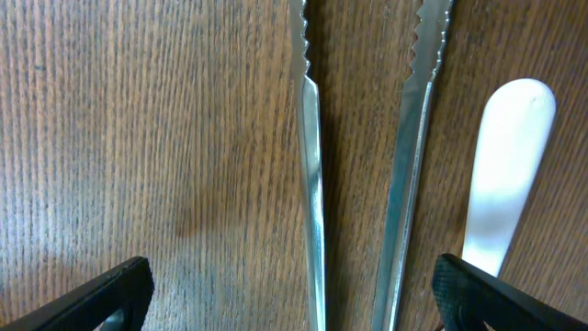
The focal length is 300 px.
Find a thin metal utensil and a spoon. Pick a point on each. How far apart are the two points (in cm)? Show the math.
Thin metal utensil: at (411, 118), depth ~ 9.8 cm
Spoon: at (519, 110), depth ~ 9.1 cm
Difference across the image ~ 3.1 cm
Depth difference = 9.8 - 9.1 = 0.7 cm
Distance = sqrt(difference across the image**2 + depth difference**2) = sqrt(3.1**2 + 0.7**2) = 3.2 cm
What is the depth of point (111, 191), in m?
0.103
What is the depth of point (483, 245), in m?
0.106
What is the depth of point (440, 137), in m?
0.100
